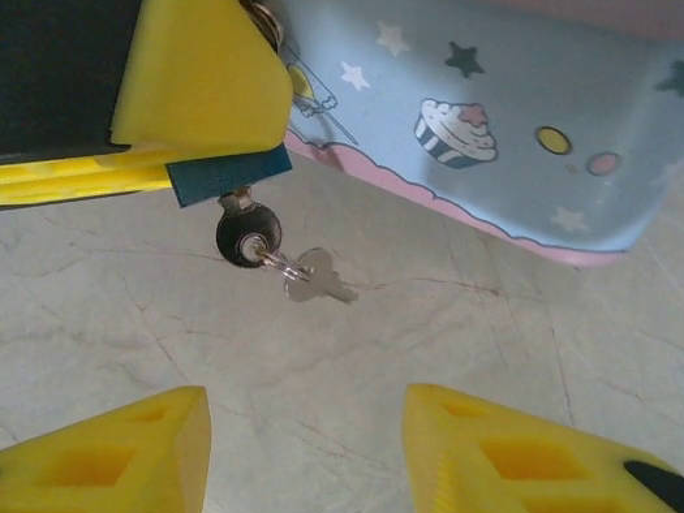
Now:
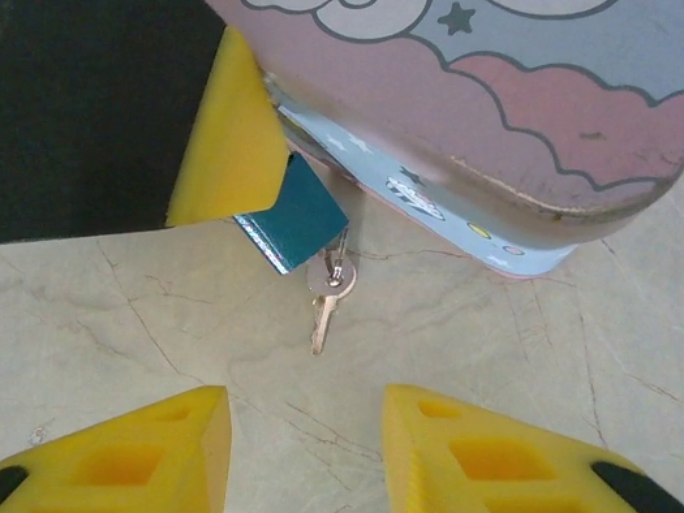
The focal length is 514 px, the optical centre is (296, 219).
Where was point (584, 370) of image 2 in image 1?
[558, 377]
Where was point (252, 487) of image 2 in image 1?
[274, 500]
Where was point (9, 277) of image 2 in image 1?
[53, 325]
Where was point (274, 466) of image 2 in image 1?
[292, 480]
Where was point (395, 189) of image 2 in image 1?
moved
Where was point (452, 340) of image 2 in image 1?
[441, 357]
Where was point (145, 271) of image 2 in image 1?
[169, 312]
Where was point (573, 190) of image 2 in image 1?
moved
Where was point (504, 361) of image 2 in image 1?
[487, 373]
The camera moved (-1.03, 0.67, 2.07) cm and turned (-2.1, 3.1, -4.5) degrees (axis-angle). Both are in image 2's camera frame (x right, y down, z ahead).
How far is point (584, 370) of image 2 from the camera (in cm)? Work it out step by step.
Match in image 1: (558, 377)
Lens distortion: small
Without the rotation = (558, 377) rotated by (2.1, -3.1, 4.5) degrees = (509, 371)
Disparity in x = 509 - 584 = -75 px
Pixels from centre = 509 - 296 = 213 px
Depth = (focal length * move right - pixels from centre * move ahead) / disparity = (514 * (-1.03) - 213 * 2.07) / (-75) = (-529.42 - 440.91) / (-75) = -970.33 / (-75) = 12.9 cm
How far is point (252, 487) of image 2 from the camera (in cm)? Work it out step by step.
Match in image 1: (274, 500)
Lens distortion: small
Without the rotation = (274, 500) rotated by (2.1, -3.1, 4.5) degrees = (226, 474)
Disparity in x = 226 - 252 = -26 px
Pixels from centre = 226 - 296 = -70 px
Depth = (focal length * move right - pixels from centre * move ahead) / disparity = (514 * (-1.03) - (-70) * 2.07) / (-26) = (-529.42 - (-144.9)) / (-26) = -384.52 / (-26) = 14.8 cm
